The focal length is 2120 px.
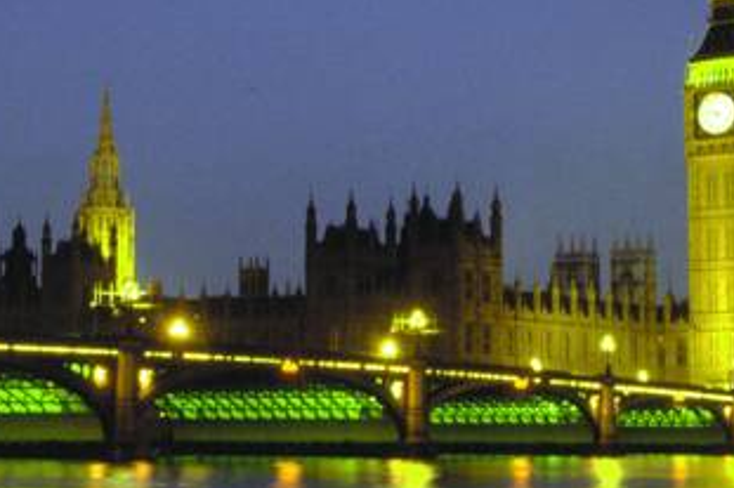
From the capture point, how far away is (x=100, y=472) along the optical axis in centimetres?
7906

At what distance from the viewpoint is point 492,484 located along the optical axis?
231ft

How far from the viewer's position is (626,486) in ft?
229

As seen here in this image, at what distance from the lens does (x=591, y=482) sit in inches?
2944

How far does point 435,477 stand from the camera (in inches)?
3044

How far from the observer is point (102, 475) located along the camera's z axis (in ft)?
249

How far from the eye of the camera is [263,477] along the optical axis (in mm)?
77743
